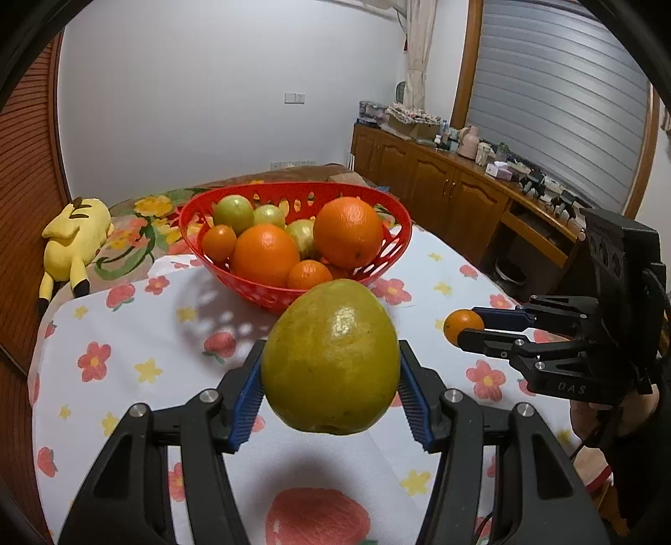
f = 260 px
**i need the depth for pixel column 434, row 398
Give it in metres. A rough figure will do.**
0.08 m

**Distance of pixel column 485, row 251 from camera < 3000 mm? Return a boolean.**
True

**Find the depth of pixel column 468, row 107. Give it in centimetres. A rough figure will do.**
147 cm

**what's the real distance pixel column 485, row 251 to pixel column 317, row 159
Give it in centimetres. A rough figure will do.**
161 cm

